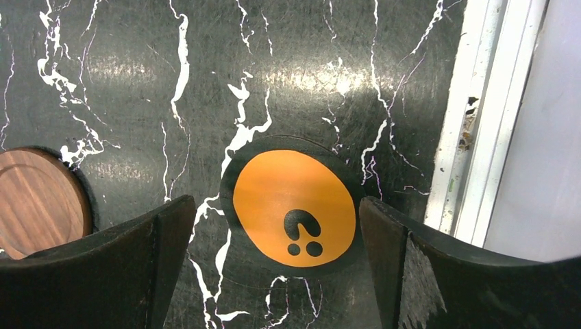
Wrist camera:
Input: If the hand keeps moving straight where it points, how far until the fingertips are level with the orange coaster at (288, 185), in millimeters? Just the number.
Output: 20
